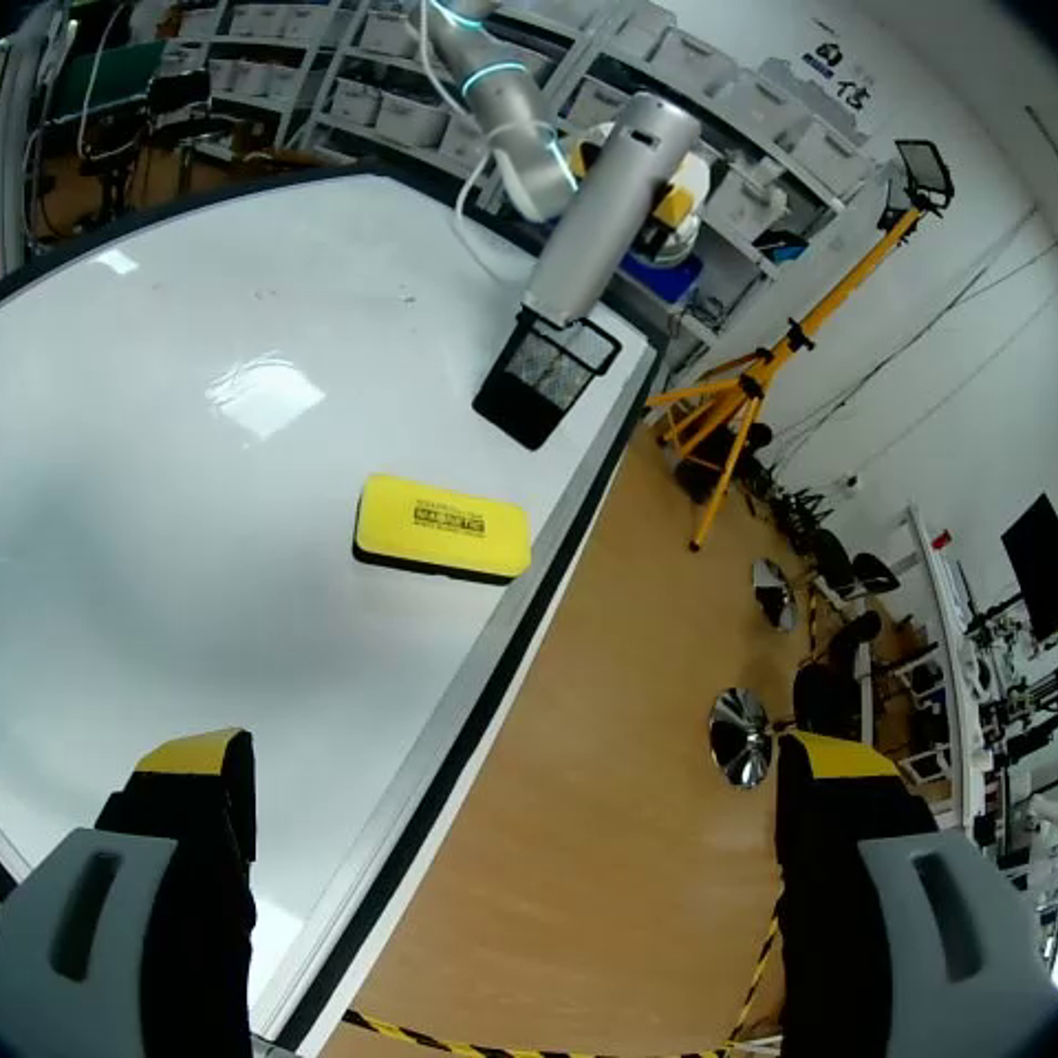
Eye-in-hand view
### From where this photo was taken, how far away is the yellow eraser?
The depth is 10.7 inches.

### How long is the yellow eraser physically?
Somewhere around 4.3 inches.

